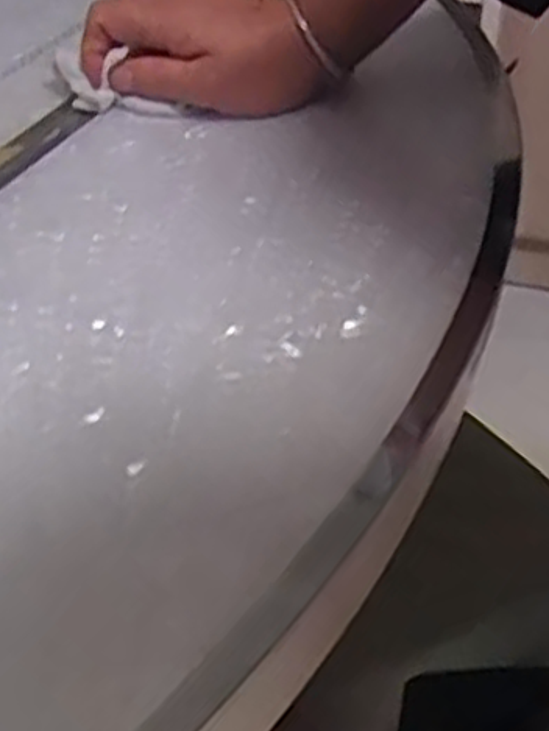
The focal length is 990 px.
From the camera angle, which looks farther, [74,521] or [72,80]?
[72,80]

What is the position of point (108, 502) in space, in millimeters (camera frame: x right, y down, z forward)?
(-51, 42, 297)

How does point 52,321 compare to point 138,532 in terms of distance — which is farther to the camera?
point 52,321

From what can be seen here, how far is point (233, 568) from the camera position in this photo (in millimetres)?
274

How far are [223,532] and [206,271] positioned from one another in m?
0.146

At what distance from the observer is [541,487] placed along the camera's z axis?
66.1 cm

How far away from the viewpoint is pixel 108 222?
1.451ft

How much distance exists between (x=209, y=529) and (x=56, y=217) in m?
0.209

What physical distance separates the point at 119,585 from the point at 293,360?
0.369 feet

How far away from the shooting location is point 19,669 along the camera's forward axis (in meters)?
0.251

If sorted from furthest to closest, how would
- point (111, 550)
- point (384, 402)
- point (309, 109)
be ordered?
point (309, 109), point (384, 402), point (111, 550)

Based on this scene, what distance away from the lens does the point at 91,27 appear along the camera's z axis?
1.712 feet

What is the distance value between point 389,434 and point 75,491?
10.1 cm

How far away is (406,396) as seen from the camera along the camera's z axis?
332 millimetres

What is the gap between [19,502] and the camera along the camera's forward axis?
300 millimetres

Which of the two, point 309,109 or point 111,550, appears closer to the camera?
point 111,550

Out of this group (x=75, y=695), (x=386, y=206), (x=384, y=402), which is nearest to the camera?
(x=75, y=695)

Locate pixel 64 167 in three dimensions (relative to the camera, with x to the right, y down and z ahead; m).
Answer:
(-0.103, -0.097, 0.484)

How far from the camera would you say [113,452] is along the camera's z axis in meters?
0.315

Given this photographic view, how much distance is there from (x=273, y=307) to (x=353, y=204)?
8.9 centimetres

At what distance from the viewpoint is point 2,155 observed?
1.617 ft

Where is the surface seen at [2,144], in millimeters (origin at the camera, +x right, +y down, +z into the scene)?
(-139, -113, 503)

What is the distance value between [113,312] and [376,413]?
114 mm
